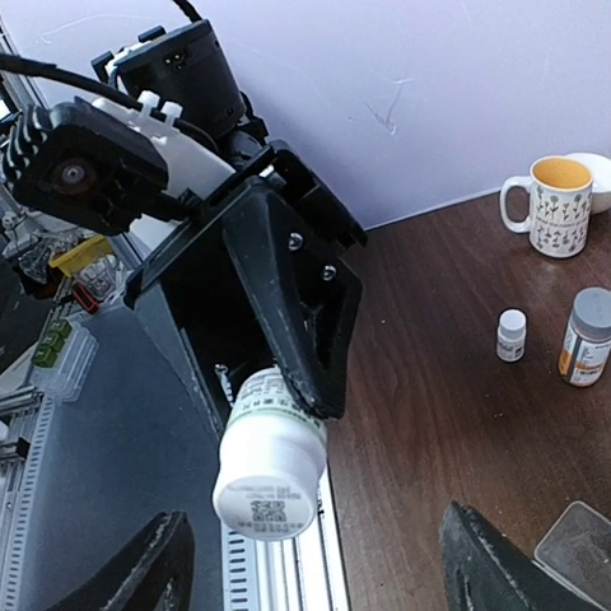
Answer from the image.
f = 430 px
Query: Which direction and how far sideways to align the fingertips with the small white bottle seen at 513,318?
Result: Looks like 21.9 cm right.
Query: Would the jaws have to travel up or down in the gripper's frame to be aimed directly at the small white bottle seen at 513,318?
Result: Shift down.
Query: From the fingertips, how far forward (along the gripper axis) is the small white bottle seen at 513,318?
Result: Around 32.8 cm forward.
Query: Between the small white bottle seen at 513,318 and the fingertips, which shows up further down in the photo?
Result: The fingertips are further down in the photo.
